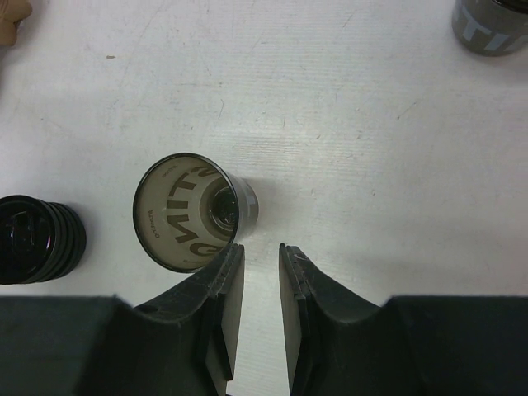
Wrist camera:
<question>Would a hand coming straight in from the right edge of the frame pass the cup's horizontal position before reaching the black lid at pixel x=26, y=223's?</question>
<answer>Yes.</answer>
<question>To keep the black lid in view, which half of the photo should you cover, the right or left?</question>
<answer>Right.</answer>
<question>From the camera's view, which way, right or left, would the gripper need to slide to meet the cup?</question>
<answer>Left.</answer>
